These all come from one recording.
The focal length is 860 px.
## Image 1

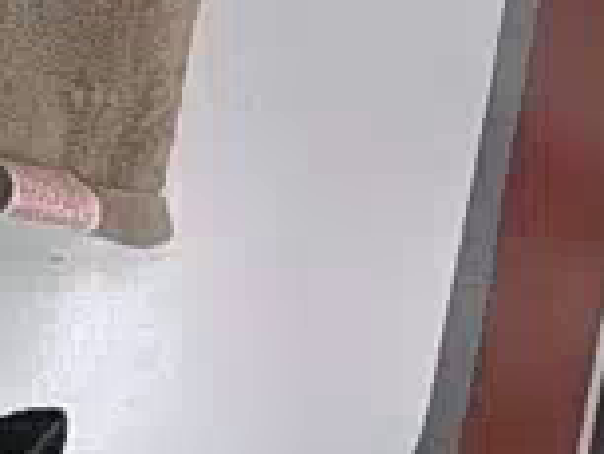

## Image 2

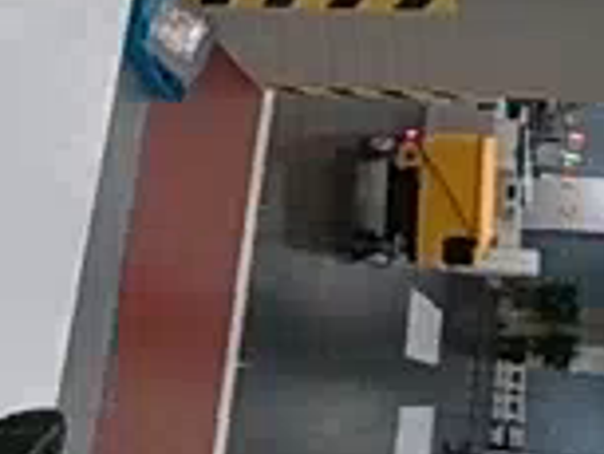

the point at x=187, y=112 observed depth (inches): 104.7
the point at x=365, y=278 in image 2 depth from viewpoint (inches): 201.8
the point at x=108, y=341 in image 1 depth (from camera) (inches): 10.9
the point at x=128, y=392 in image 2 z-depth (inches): 95.8
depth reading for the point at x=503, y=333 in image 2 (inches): 534.7
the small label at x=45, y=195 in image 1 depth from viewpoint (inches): 9.8
